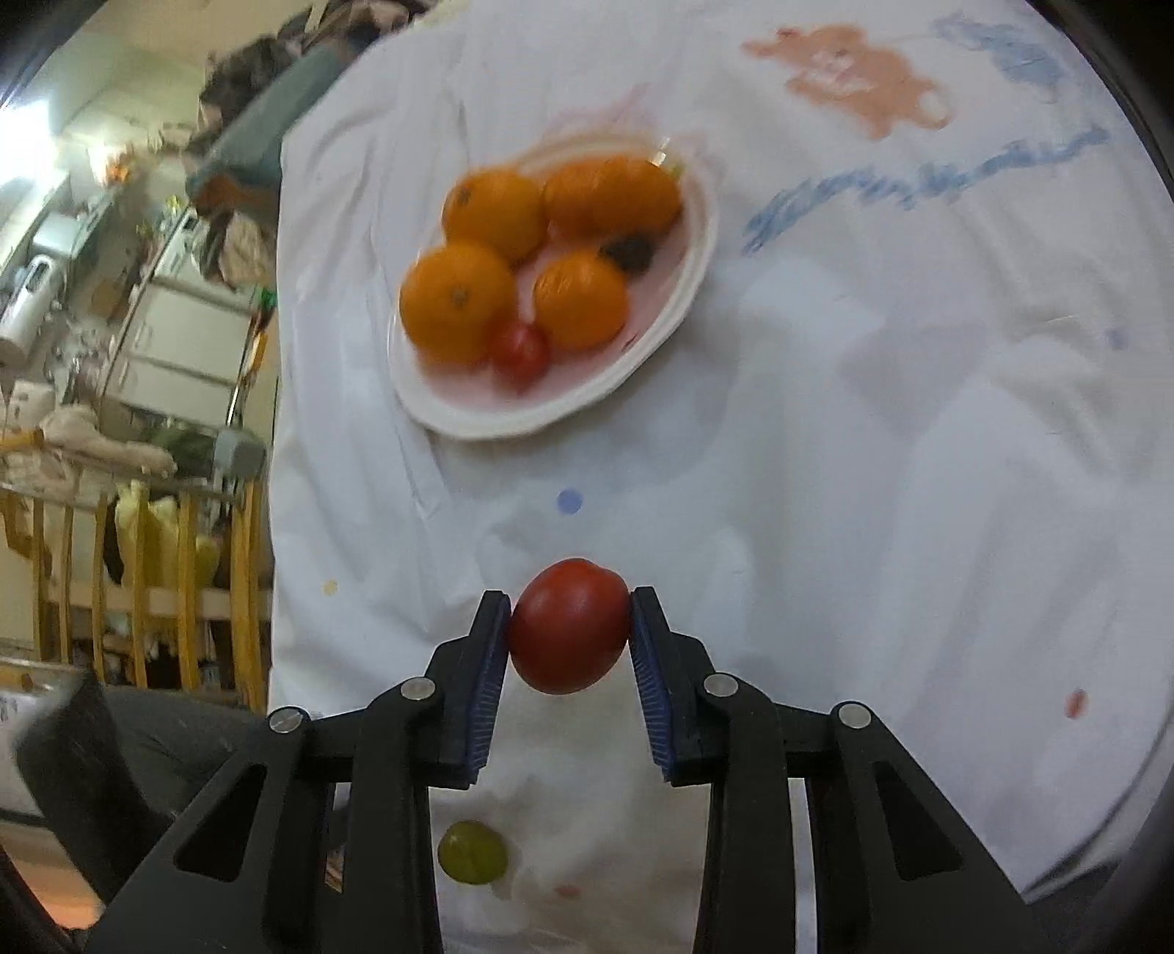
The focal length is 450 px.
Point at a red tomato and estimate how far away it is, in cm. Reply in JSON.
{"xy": [569, 624], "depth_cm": 11.2}
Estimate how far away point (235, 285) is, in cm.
62.9
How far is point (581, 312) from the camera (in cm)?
18.0
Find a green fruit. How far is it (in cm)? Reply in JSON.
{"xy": [472, 852], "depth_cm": 14.6}
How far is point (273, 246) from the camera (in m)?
0.597
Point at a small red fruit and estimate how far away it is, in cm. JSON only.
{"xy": [519, 354], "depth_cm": 20.0}
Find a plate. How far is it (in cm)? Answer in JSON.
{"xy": [456, 419], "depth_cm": 21.1}
